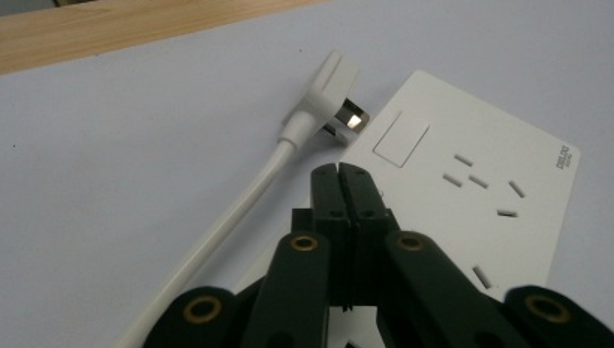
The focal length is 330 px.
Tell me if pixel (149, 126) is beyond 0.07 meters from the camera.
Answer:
yep
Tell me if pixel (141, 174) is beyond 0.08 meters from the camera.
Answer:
yep
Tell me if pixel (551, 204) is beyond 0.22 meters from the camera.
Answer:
nope
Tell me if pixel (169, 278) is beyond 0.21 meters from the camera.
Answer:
nope
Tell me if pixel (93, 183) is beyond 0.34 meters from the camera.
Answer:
nope
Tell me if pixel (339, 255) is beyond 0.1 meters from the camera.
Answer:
nope
